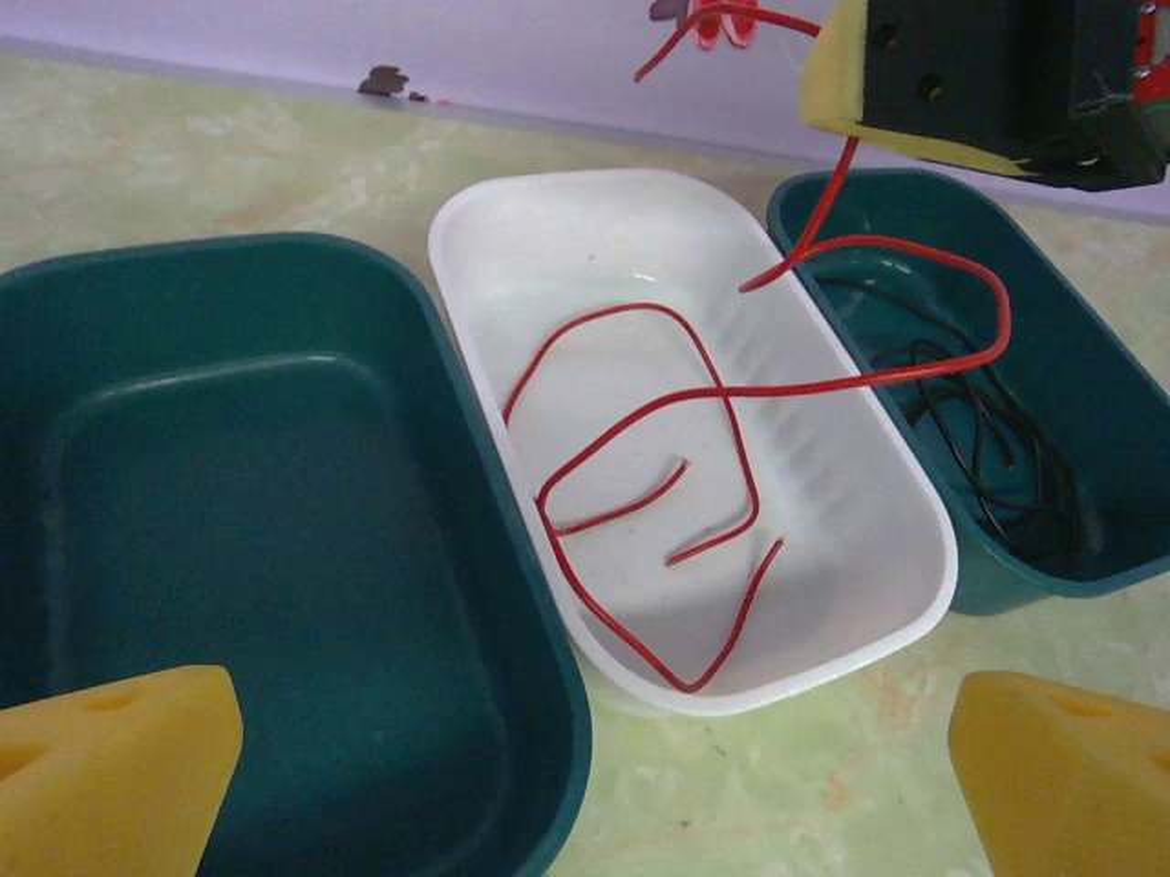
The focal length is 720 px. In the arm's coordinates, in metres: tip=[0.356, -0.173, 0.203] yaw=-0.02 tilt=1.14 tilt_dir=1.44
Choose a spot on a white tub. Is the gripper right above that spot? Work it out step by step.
White tub: at (604, 240)
Spot straight below the gripper: (461, 829)
Offset right in the image ≈ 0.039 m
Offset up in the image ≈ 0.271 m
Image right, in the arm's axes = (cos(yaw), sin(yaw)) = (cos(-0.02), sin(-0.02)) = (1.000, -0.020)
Image up, in the arm's axes = (-sin(yaw), cos(yaw)) = (0.020, 1.000)
Move = offset right · image right + offset up · image up = 0.039 · (1.000, -0.020) + 0.271 · (0.020, 1.000) = (0.044, 0.270) m
Target = tip + move = (0.356, -0.173) + (0.044, 0.270) = (0.400, 0.097) m
Distance to move = √(0.044² + 0.270²) = 0.274 m
Lined up (within 0.02 m)? 0.274 ≥ 0.02, so no
